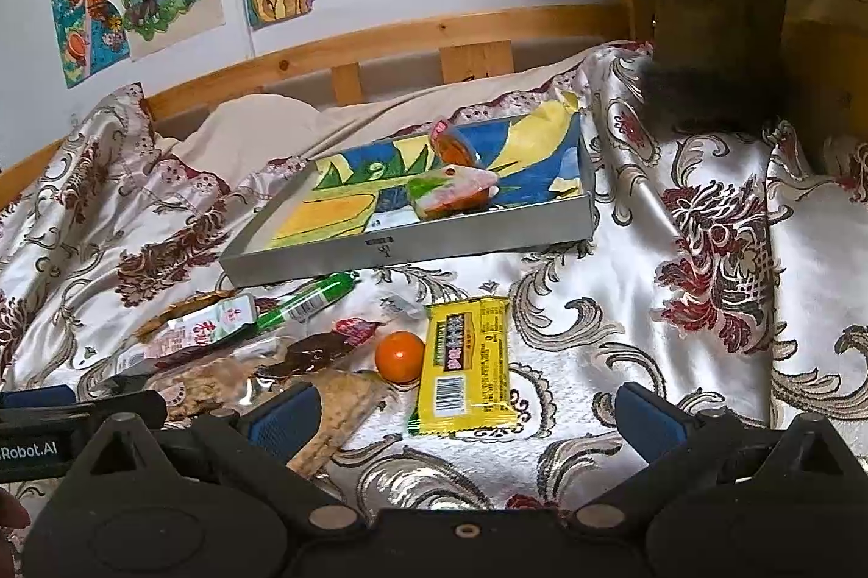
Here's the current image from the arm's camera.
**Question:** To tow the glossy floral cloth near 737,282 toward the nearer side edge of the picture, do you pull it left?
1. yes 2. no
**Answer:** 2.

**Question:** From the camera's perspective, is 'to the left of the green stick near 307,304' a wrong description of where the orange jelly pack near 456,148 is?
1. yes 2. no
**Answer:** 1.

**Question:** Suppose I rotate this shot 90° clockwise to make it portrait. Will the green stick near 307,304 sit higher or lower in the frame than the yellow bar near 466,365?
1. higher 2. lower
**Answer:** 1.

